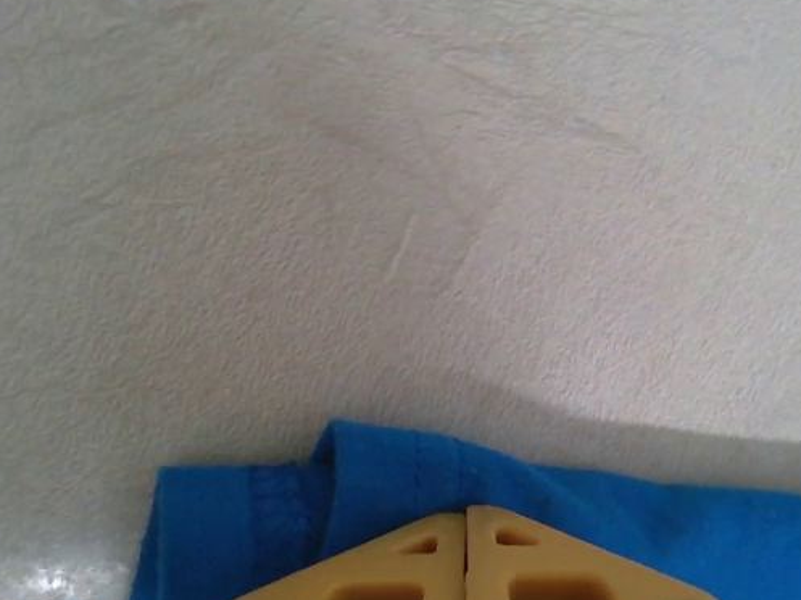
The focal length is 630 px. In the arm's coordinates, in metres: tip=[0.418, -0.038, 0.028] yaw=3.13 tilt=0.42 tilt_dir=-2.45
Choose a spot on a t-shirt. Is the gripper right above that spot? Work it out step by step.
T-shirt: pixel (384, 473)
Going straight down, the gripper lands at: (443, 505)
Offset right in the image: about -0.011 m
Offset up in the image: about 0.012 m
Image right, in the arm's axes = (cos(yaw), sin(yaw)) = (cos(3.13), sin(3.13)) = (-1.000, 0.012)
Image up, in the arm's axes = (-sin(yaw), cos(yaw)) = (-0.012, -1.000)
Move = offset right * image right + offset up * image up = -0.011 * (-1.000, 0.012) + 0.012 * (-0.012, -1.000) = (0.011, -0.012) m
Goal = tip + move = (0.418, -0.038) + (0.011, -0.012) = (0.429, -0.050) m
Distance to move = sqrt(0.011^2 + (-0.012)^2) = 0.016 m
Lined up (within 0.02 m)? 0.016 < 0.02, so yes
